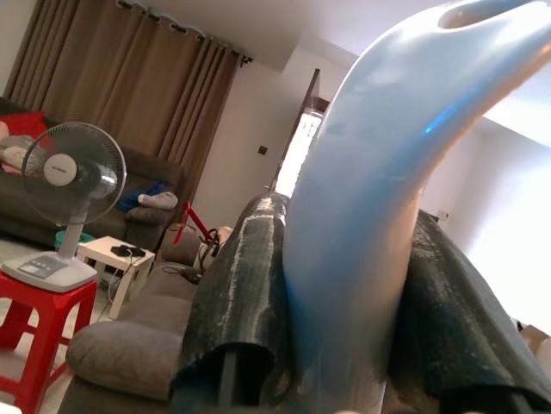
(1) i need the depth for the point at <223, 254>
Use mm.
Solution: approximately 67 mm
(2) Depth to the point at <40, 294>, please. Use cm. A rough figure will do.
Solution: approximately 104 cm
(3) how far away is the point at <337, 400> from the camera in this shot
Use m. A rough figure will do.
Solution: approximately 0.06 m
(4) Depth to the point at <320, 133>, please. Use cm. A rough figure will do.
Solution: approximately 6 cm
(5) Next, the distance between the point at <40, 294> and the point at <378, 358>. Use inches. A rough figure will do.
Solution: approximately 49 in
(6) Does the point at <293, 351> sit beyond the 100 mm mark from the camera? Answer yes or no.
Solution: no
